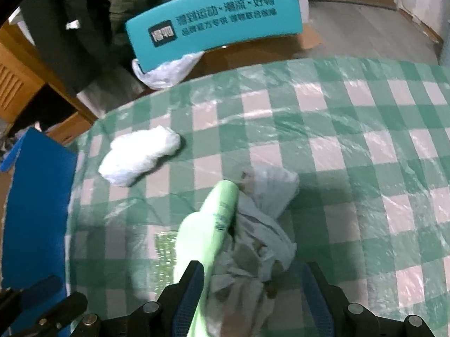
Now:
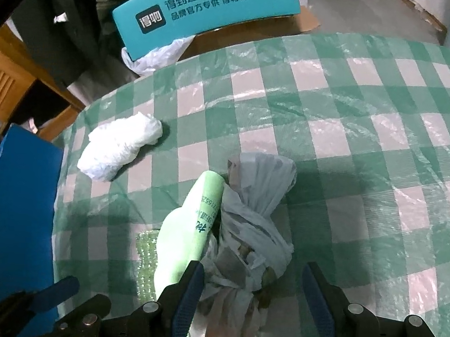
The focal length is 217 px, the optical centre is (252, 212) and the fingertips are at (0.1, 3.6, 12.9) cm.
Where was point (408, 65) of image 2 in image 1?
[399, 85]
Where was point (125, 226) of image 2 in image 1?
[144, 227]
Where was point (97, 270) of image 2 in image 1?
[113, 269]
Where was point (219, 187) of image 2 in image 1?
[234, 194]
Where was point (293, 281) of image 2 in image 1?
[296, 276]
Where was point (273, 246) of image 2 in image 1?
[281, 243]
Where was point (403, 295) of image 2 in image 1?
[392, 289]
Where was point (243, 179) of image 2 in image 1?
[257, 187]
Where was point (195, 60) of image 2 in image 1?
[209, 79]
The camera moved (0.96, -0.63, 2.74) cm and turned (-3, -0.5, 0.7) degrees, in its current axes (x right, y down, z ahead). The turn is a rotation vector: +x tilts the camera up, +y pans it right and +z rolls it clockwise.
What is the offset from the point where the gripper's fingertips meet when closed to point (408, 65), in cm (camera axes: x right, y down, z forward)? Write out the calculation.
Same point in image 1: (399, 85)
Lens distortion: too large to triangulate
Estimated depth ≈ 14.6 cm
Right of the camera ≈ 16.9 cm
Down from the camera ≈ -16.0 cm
Offset = (right, down, depth) − fingertips = (16.9, -16.0, 14.6) − (0.1, 3.6, 12.9) = (16.8, -19.6, 1.7) cm
Between the fingers? no
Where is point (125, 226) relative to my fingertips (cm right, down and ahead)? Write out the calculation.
Same point in image 1: (144, 227)
Lens distortion: too large to triangulate
Estimated depth ≈ 18.3 cm
Right of the camera ≈ -12.2 cm
Down from the camera ≈ 1.3 cm
Offset = (right, down, depth) − fingertips = (-12.2, 1.3, 18.3) − (0.1, 3.6, 12.9) = (-12.3, -2.3, 5.4) cm
Between the fingers? no
